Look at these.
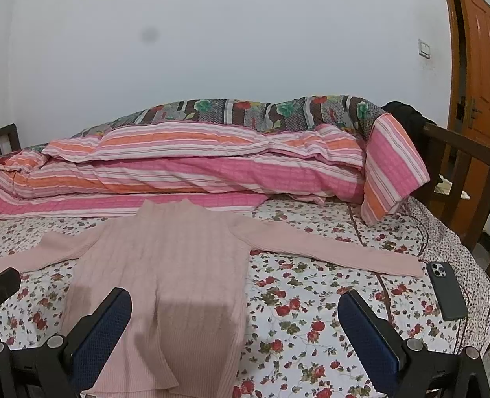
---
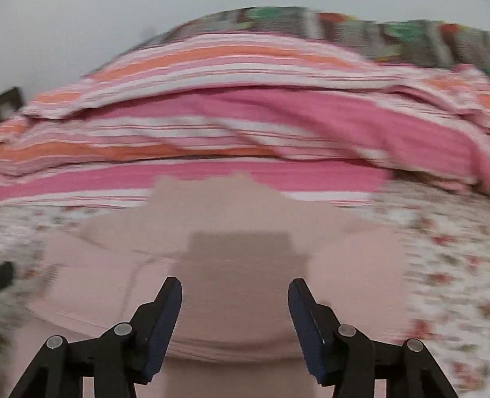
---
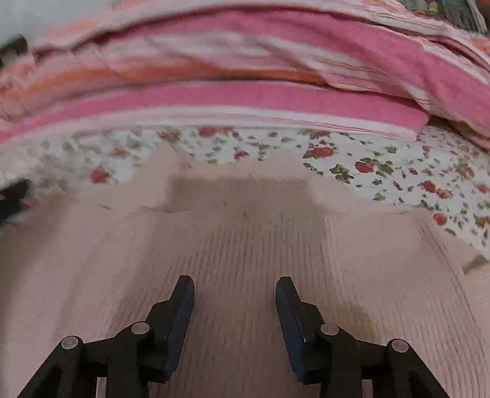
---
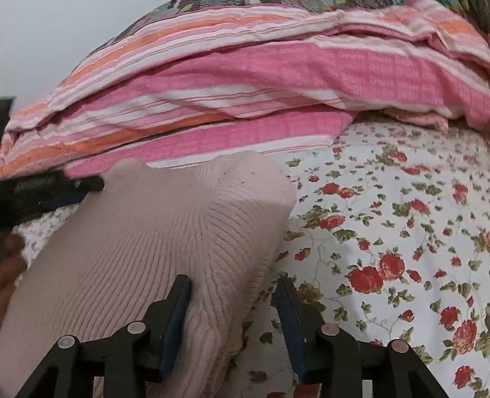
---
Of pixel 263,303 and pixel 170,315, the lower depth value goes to pixel 170,315.
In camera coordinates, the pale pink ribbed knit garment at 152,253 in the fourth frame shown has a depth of 13.3 cm.
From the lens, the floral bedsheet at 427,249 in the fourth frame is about 13.7 cm away.
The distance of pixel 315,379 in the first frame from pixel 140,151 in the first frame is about 68.5 cm.
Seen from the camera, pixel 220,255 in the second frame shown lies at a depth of 23.5 cm.
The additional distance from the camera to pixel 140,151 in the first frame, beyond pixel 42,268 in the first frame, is 26.2 cm.
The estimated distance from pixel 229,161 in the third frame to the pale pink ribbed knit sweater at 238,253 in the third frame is 11.7 cm.
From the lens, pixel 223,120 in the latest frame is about 35.6 cm away.
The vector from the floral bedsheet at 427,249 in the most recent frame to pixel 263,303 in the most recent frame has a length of 12.6 cm.
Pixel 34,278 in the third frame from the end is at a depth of 22.0 cm.
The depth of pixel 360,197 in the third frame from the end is 30.8 cm.
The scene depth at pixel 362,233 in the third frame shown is 15.4 cm.
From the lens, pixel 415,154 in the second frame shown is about 29.0 cm away.
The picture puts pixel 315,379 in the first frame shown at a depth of 26.0 cm.
